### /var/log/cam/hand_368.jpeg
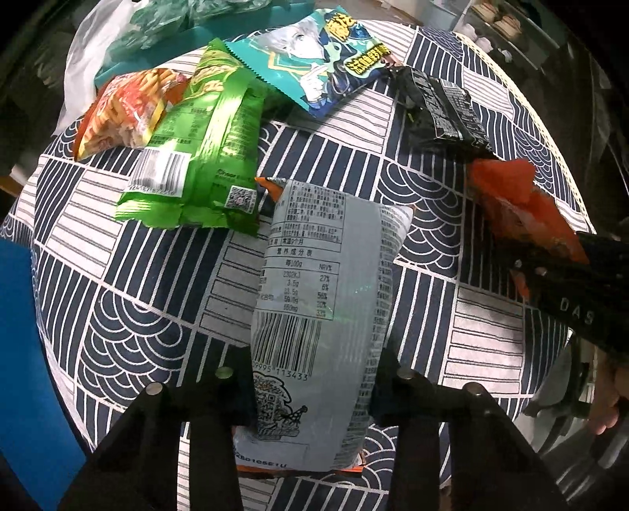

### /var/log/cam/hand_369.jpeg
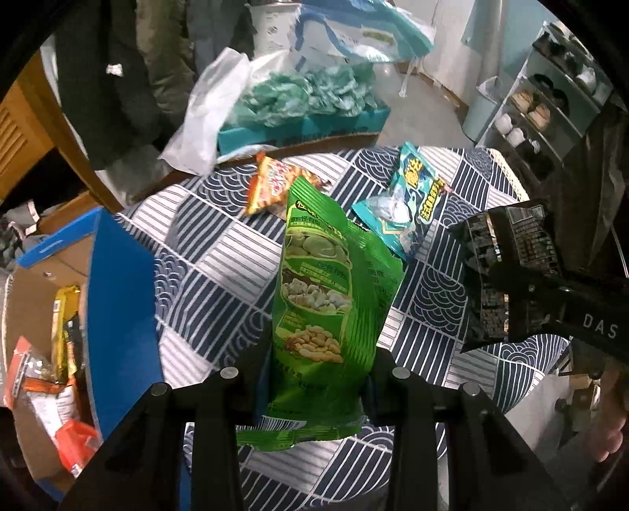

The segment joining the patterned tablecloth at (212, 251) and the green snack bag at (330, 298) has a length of 18.8 cm.
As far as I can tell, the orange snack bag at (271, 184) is 23.2 cm from the camera.
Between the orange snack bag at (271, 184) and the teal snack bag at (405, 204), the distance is 15.8 cm.
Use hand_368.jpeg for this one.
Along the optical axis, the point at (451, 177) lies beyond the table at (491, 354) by 3.3 cm.
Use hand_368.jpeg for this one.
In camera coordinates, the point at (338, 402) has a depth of 7.7 cm.
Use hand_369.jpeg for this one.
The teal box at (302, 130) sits 37.7 cm from the camera.
